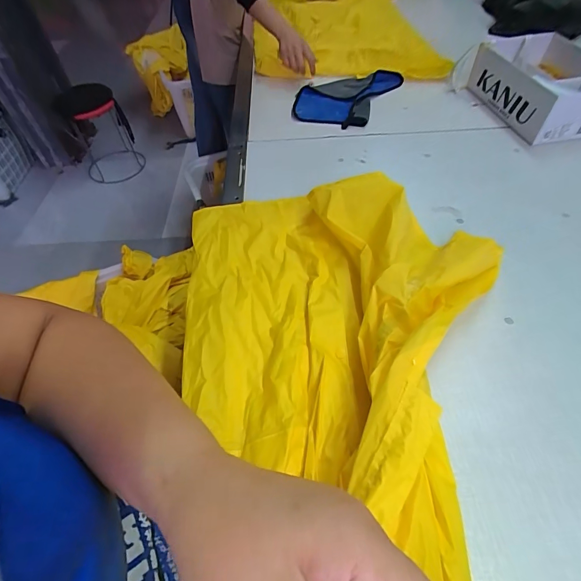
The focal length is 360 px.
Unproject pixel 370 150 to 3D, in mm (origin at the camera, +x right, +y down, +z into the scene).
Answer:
(214, -373, 950)

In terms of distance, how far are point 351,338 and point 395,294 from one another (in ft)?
0.331

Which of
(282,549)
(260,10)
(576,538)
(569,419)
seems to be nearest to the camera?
(282,549)

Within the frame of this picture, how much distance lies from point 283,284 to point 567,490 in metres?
0.487

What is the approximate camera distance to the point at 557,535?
418 millimetres

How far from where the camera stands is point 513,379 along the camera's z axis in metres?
0.529

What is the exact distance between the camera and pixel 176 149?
2.611 metres

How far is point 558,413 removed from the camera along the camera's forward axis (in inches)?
19.77

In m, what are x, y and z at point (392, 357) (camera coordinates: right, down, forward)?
(0.131, 0.085, 0.457)

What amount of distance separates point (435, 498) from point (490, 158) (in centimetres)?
83.4

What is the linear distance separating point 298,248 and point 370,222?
150 millimetres

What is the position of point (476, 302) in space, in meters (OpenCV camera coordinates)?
(0.329, 0.021, 0.627)

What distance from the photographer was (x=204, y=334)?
56.9 cm

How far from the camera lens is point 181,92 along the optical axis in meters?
2.331

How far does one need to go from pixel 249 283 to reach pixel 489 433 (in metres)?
0.432

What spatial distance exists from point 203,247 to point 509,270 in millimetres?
604

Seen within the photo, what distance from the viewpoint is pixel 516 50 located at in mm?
1196

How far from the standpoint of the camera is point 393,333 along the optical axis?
487 mm

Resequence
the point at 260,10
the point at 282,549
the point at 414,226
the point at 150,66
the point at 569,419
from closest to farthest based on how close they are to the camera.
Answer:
the point at 282,549, the point at 569,419, the point at 414,226, the point at 260,10, the point at 150,66

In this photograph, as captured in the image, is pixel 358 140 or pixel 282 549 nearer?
pixel 282 549

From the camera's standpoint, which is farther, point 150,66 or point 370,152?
point 150,66

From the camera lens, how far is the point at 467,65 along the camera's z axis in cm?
117.0
